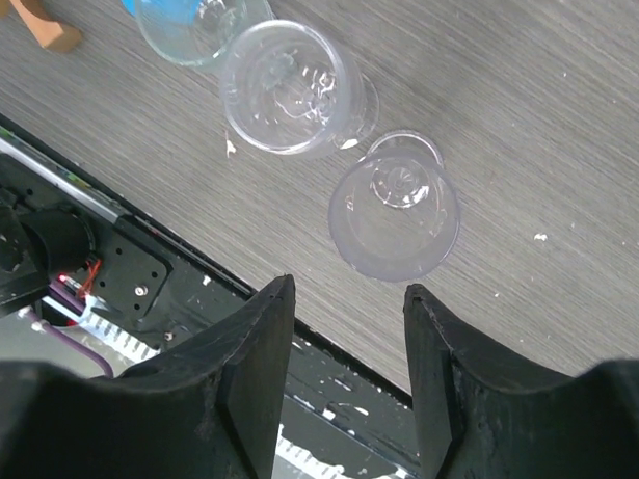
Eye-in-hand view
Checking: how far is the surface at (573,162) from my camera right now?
The surface at (573,162) appears at a camera distance of 350mm.

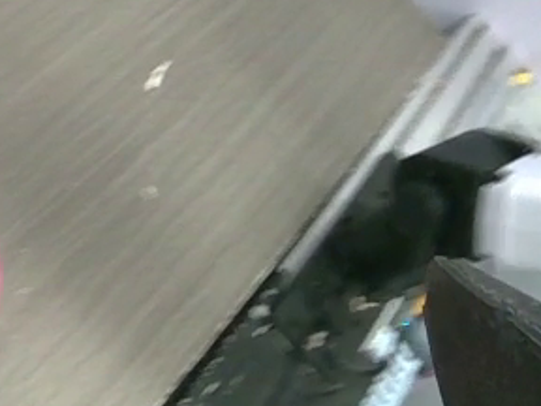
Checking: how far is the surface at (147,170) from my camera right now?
The surface at (147,170) appears at a camera distance of 538mm.

